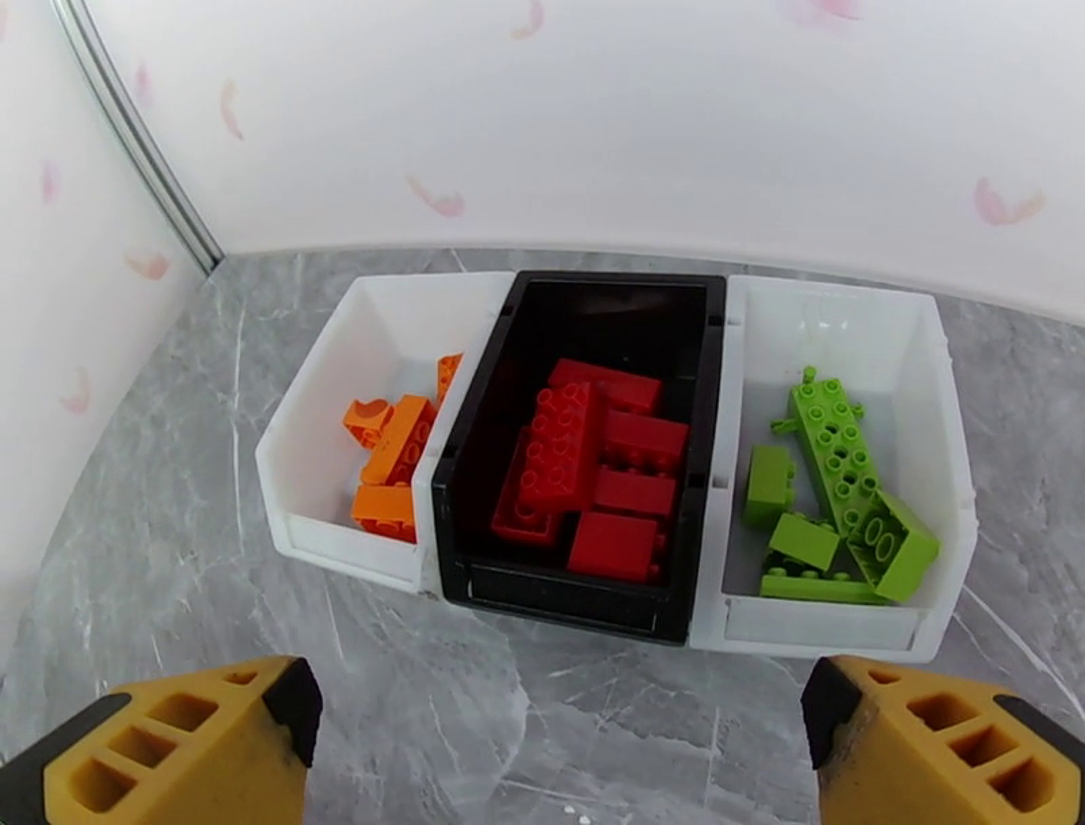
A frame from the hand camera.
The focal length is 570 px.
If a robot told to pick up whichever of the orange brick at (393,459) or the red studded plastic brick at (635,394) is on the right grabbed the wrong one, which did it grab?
The orange brick
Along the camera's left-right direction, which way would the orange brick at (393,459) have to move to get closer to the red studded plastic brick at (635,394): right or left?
Right
